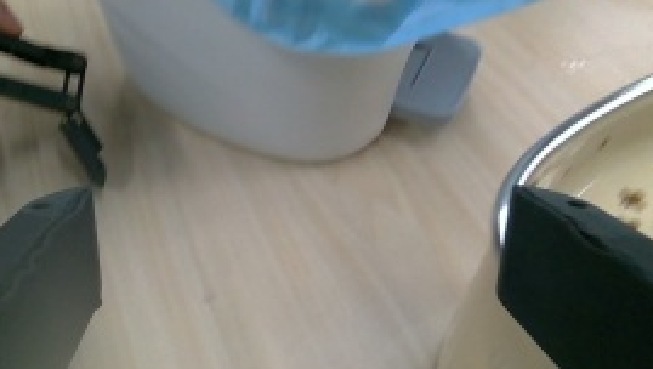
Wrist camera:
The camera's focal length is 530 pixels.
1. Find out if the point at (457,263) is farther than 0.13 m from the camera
Yes.
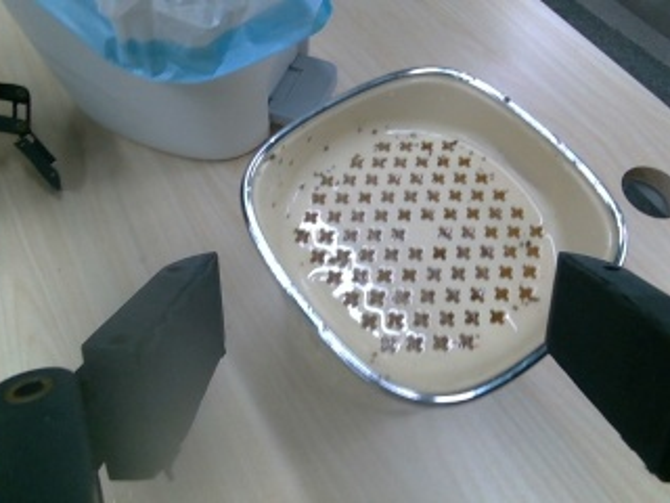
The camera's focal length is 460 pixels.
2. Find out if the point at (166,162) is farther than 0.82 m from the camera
No.
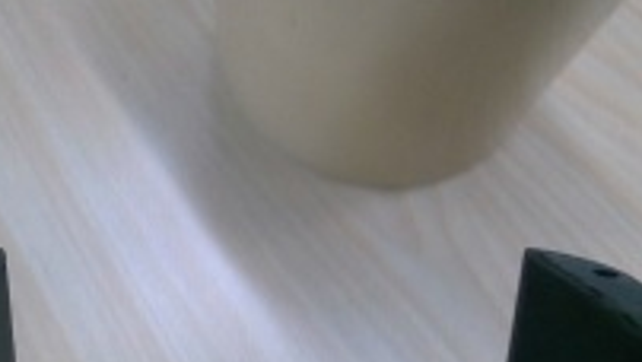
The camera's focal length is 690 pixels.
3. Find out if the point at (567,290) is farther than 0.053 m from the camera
Yes.
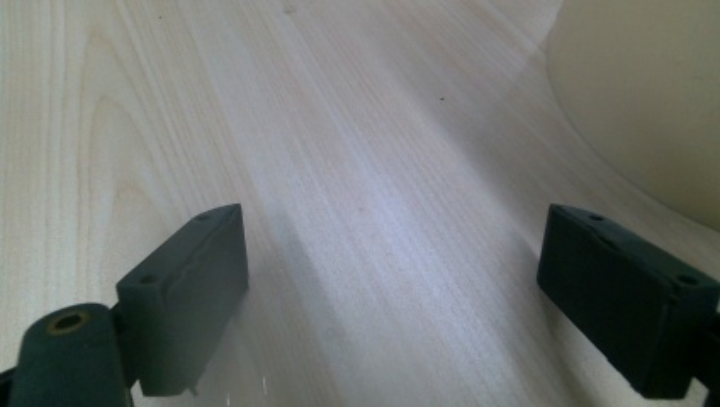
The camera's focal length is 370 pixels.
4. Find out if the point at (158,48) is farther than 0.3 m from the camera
No.
